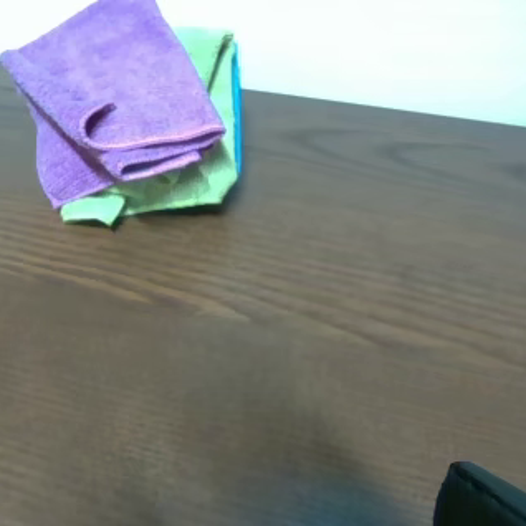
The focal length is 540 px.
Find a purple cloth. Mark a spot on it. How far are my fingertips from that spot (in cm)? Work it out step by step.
Where the fingertips would meet: pixel (181, 488), depth ≈ 9.5 cm
Purple cloth: pixel (128, 123), depth ≈ 33.5 cm
Ahead = object depth - fingertip depth = 33.5 - 9.5 = 24.0 cm
Right of the fingertips ≈ -3.5 cm
Down from the fingertips ≈ -14.3 cm
Total distance = √(ahead² + right² + down²) = √(24.0² + (-3.5)² + (-14.3)²) = 28.2 cm
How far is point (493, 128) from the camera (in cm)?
53.9
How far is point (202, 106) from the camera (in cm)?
34.6
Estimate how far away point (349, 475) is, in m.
0.25
